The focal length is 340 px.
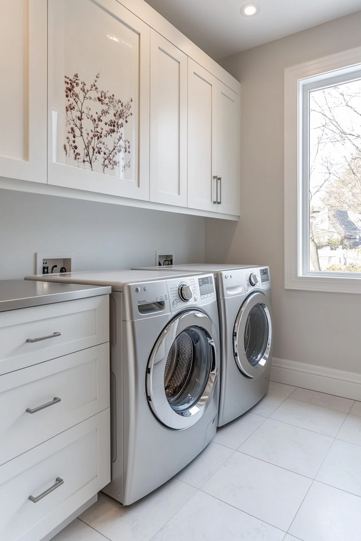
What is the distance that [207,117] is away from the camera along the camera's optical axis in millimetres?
2232

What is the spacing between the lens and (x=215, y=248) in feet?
9.35

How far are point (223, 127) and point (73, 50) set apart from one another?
1.29 metres

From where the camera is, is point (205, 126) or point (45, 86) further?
point (205, 126)

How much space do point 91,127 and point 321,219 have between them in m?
1.68

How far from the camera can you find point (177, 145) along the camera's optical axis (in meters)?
1.97

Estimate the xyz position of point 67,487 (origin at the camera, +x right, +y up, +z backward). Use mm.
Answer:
(-367, -708, -1133)

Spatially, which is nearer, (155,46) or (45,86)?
(45,86)

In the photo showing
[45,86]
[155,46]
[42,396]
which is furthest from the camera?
[155,46]

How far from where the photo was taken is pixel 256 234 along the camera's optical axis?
2.61 m

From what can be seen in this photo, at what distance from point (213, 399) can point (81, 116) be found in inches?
55.2

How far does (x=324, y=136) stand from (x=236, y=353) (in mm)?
1638

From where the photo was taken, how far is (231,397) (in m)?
1.85

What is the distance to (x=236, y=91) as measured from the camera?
2560 mm

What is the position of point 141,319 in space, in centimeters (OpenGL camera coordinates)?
(-14, -18, -124)

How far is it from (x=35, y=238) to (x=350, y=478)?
175cm

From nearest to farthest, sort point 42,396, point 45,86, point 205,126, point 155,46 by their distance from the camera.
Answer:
point 42,396
point 45,86
point 155,46
point 205,126

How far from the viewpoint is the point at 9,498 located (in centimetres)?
95

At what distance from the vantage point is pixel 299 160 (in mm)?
2423

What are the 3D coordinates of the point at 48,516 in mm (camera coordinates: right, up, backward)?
(-405, -757, -1069)

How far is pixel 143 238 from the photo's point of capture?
2.27 meters

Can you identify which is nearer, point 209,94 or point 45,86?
point 45,86

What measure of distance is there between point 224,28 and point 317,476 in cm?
264
